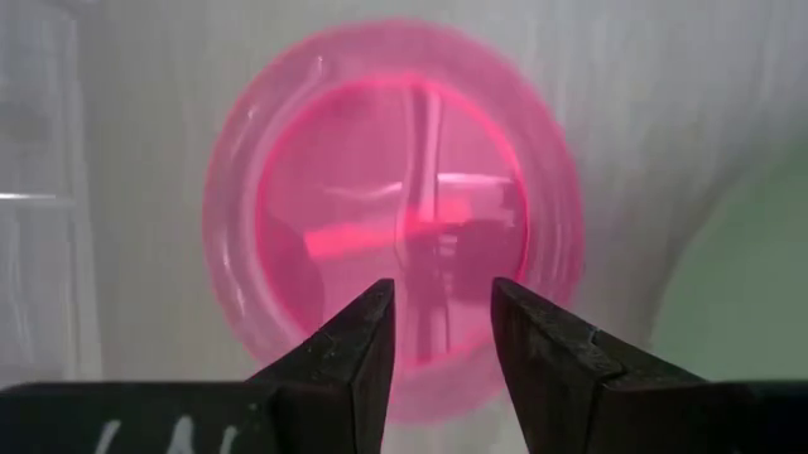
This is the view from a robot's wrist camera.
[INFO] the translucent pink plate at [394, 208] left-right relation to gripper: left
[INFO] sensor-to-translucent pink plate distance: 17.2 cm
